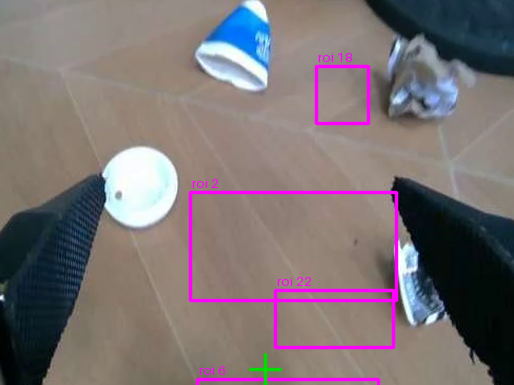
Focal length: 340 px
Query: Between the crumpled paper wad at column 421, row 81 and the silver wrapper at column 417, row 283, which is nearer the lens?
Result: silver wrapper
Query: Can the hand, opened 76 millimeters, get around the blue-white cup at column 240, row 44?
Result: Nope
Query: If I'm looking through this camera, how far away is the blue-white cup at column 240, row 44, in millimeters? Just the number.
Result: 542
